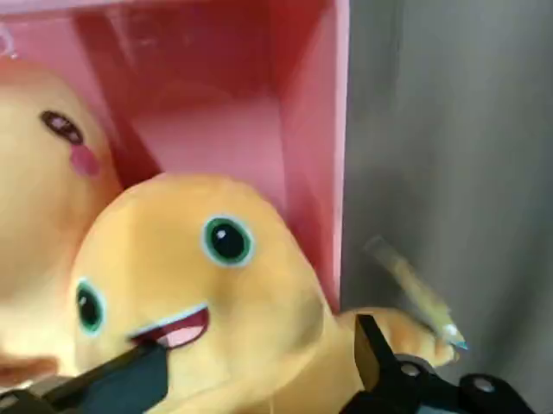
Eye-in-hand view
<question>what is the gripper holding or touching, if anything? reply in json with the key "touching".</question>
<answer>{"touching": "yellow-orange plush toy"}</answer>
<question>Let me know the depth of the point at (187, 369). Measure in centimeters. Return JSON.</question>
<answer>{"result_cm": 12.4}</answer>
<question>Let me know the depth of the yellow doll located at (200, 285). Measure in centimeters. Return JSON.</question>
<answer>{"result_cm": 12.4}</answer>
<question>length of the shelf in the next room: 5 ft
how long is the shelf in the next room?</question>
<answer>5 ft</answer>
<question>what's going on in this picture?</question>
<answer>a wrist or gripper camera looks at two soft plush toys, one yellow-orange and one paler, by a pink box on a grey surface, with black gripper jaws reaching in from the bottom.</answer>
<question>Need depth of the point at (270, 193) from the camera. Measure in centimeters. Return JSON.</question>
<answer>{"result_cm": 26.3}</answer>
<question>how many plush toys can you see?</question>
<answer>two plush toys</answer>
